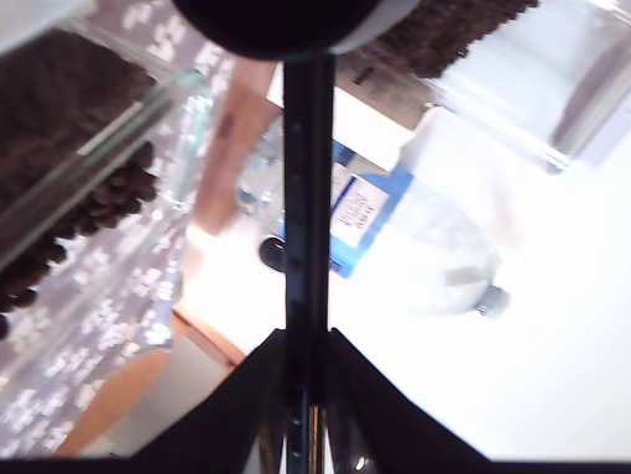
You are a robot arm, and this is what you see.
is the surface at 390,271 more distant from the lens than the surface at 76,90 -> Yes.
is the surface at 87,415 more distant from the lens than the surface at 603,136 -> Yes.
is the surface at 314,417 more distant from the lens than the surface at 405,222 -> No.
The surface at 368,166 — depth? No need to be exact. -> It's about 611 mm away.
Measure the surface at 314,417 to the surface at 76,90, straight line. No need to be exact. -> The distance is about 133 mm.
